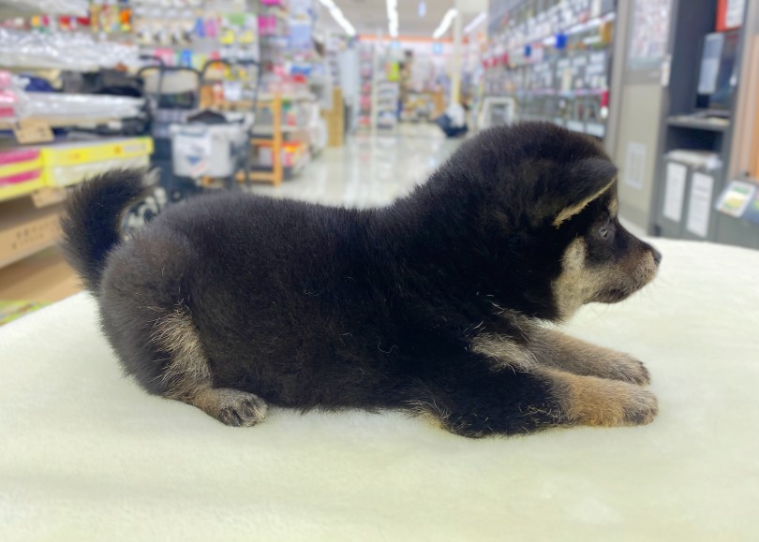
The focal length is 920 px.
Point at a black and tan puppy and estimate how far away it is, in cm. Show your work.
Position in the image: (381, 292)
Endpoints: (100, 297), (653, 273)
Span in the image = √((653 − 100)² + (297 − 273)²) = 554 px
True span ≈ 33.0 cm
Depth = focal length × true span / span in the image = 920 × 33.0 / 554 = 54.8 cm
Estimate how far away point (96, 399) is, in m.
0.565
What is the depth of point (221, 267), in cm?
54.6
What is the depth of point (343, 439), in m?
0.533
